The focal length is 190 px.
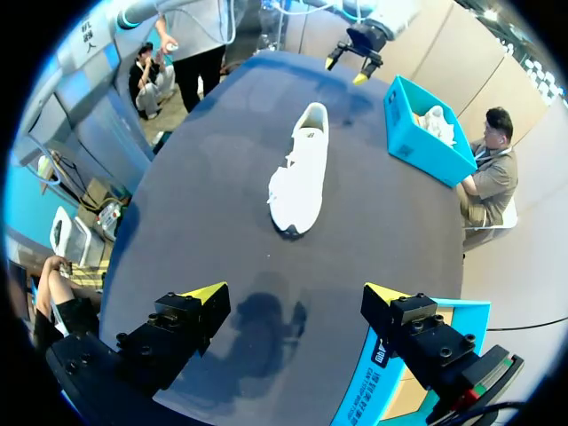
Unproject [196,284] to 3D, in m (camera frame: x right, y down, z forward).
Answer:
(-0.199, 0.131, 0.316)

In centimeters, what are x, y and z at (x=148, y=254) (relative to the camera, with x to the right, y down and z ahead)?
(-33.1, 8.0, 31.5)

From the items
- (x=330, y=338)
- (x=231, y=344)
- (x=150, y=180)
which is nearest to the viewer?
(x=231, y=344)

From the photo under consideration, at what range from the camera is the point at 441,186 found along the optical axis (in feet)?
1.615

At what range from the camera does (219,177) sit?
0.399 meters

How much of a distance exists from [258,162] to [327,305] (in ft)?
1.145

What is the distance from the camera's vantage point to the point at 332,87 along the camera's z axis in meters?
0.587

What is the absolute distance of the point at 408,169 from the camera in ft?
1.599

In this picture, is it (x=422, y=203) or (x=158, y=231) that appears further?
(x=422, y=203)

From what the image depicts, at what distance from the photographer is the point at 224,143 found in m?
0.433

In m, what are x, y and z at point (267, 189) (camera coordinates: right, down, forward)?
(-0.064, -0.063, 0.403)

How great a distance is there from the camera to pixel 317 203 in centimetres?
34.9

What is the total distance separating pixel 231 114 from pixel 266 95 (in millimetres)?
147

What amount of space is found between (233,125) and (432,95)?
2.585 ft

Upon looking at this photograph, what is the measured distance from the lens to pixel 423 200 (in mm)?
458

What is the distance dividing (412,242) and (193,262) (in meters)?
0.506

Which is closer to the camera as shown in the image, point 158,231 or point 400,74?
point 158,231

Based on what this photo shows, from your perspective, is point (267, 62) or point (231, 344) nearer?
point (231, 344)

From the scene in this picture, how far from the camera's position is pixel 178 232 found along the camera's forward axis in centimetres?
34.4

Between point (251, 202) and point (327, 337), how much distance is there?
0.321 meters

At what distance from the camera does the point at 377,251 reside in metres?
0.387

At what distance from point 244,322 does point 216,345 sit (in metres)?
0.083

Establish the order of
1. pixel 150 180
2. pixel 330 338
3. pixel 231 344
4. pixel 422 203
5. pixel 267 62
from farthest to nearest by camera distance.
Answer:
1. pixel 267 62
2. pixel 422 203
3. pixel 150 180
4. pixel 330 338
5. pixel 231 344
